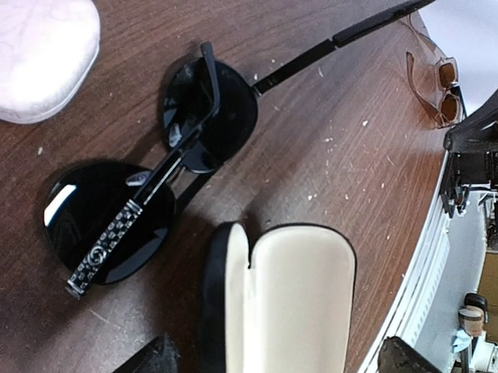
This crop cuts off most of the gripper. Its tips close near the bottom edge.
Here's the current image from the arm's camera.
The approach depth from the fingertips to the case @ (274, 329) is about 5 cm.
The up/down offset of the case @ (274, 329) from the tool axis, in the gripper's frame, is 4 cm down.
